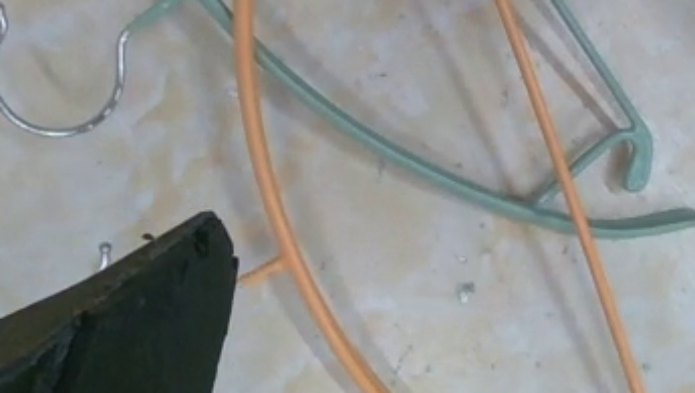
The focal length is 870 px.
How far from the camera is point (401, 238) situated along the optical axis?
1.236 feet

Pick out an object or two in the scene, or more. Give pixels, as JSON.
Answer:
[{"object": "orange hanger", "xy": [246, 45]}]

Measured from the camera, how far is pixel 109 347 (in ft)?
0.347

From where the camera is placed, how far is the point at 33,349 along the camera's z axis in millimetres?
95

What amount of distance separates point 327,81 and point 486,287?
0.112 m

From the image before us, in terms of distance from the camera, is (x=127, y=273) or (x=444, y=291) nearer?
(x=127, y=273)

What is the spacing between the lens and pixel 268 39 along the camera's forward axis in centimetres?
37.2

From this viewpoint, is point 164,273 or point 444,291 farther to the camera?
point 444,291

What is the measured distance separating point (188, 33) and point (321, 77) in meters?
0.057

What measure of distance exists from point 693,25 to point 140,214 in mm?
257

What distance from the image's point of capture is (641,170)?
0.371 metres

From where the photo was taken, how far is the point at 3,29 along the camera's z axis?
36.5 centimetres

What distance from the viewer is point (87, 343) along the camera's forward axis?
3.95 inches

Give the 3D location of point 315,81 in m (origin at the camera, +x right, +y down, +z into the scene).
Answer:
(-0.013, -0.049, 0.373)

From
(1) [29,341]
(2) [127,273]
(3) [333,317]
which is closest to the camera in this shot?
(1) [29,341]

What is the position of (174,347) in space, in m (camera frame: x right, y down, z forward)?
(-0.023, 0.021, 0.127)

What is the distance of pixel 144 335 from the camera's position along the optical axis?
0.379ft
